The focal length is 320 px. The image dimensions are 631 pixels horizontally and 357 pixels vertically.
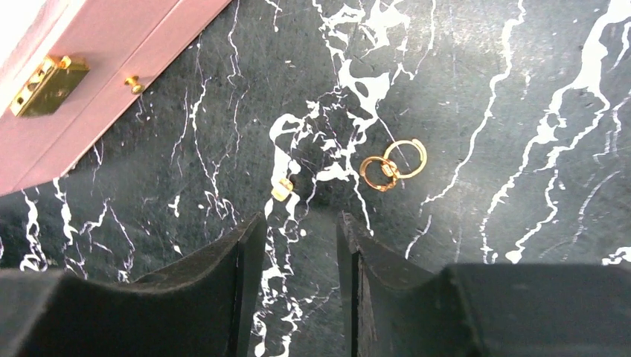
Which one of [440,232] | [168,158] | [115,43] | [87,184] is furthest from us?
[87,184]

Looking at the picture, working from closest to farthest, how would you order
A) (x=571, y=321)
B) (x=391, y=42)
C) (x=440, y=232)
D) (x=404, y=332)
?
(x=571, y=321) → (x=404, y=332) → (x=391, y=42) → (x=440, y=232)

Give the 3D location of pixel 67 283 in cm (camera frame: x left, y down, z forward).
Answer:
(2.6, 1.1, 3.4)

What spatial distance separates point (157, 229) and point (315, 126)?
0.141m

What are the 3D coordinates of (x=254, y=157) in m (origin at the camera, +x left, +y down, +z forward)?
(0.037, -0.015, 0.198)

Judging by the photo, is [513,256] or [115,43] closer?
[115,43]

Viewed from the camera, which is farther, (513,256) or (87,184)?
(87,184)

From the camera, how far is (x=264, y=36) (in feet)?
0.573

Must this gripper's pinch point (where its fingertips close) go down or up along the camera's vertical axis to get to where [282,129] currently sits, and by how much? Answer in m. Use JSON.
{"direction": "up", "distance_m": 0.048}

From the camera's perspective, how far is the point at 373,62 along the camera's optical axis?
16.7 centimetres

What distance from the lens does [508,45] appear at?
15.1cm

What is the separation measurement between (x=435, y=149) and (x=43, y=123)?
0.199 meters

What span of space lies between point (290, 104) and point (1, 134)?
135mm

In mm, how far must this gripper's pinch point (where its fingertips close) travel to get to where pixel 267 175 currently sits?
59

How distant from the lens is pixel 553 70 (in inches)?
5.90

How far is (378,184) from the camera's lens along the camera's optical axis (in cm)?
18.5

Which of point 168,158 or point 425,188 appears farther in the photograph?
point 168,158

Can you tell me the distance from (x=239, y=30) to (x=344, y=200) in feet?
0.371

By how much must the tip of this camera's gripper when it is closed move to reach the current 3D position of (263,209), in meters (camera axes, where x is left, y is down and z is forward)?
(0.026, 0.000, 0.059)

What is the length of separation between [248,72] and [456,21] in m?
0.110

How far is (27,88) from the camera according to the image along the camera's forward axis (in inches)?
4.95

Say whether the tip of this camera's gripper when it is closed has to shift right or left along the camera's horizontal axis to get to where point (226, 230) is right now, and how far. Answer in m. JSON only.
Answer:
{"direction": "left", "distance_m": 0.053}

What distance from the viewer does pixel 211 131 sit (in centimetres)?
19.9

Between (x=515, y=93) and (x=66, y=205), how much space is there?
1.017ft

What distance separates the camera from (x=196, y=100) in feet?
0.640

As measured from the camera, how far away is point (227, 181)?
20.8 cm

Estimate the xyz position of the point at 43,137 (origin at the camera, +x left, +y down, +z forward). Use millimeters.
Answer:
(144, -24, 168)
